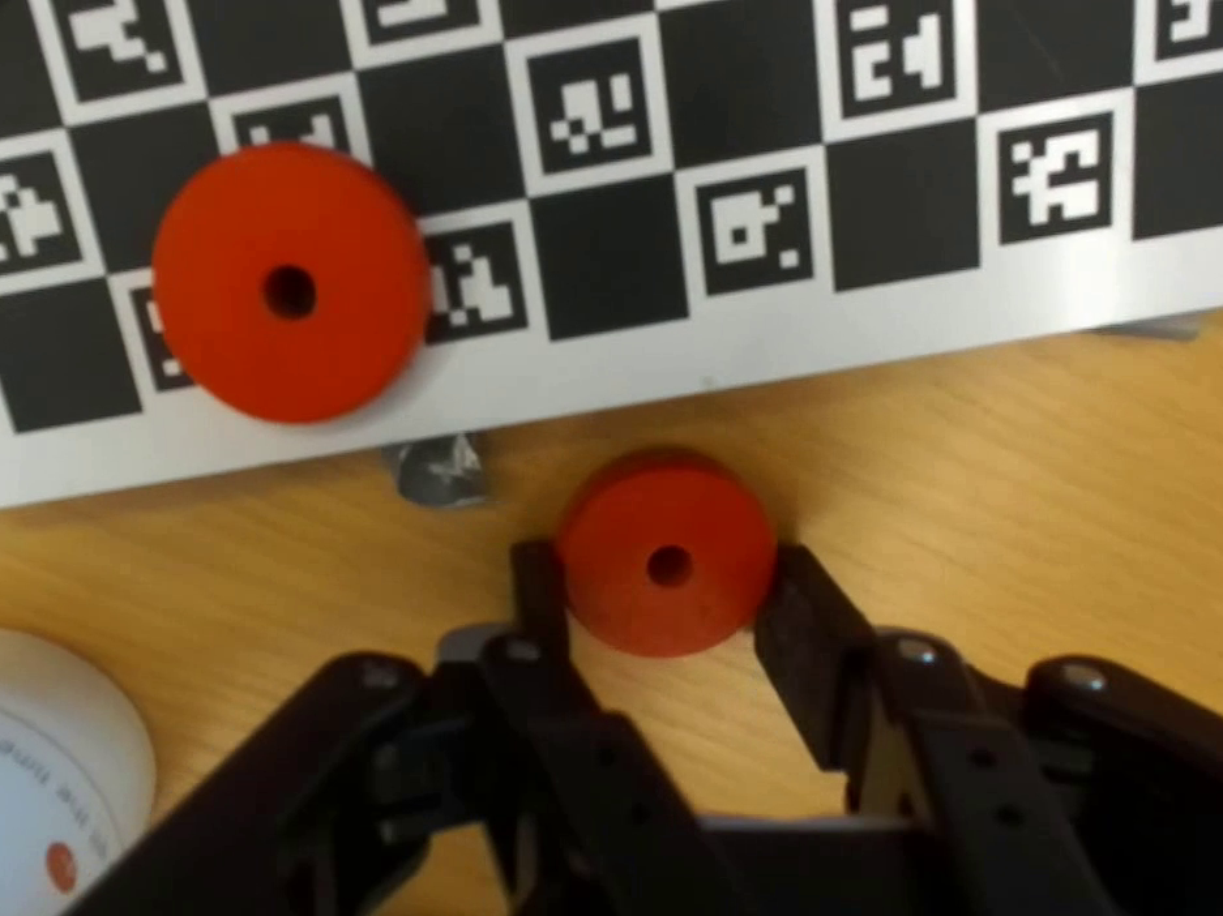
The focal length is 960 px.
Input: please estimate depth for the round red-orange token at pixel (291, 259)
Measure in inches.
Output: 4.9
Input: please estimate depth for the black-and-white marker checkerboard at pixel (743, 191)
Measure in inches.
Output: 5.1
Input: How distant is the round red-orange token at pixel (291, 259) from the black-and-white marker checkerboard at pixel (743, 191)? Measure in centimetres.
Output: 6.1
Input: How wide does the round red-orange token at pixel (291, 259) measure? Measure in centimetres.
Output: 3.6
